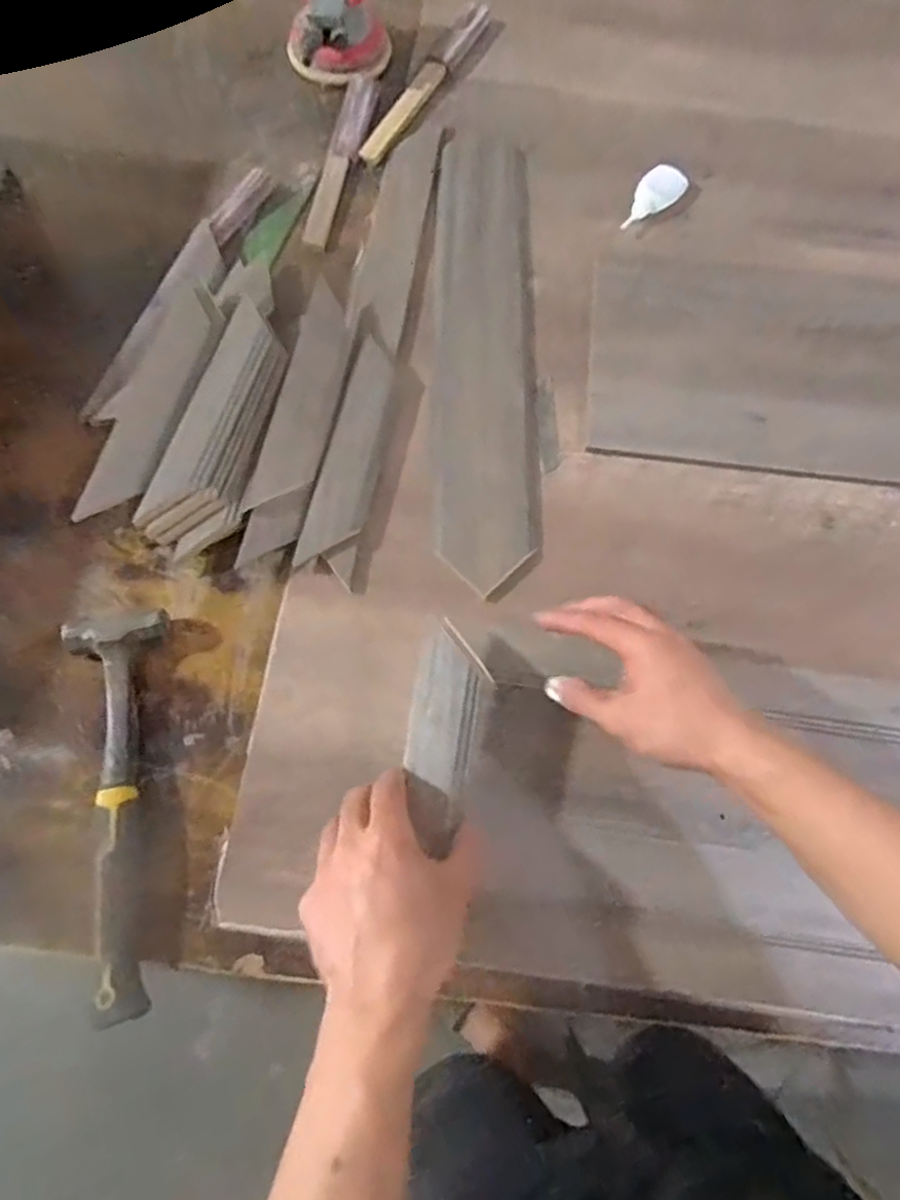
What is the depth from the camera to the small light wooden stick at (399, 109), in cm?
75.7
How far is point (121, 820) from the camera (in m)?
0.494
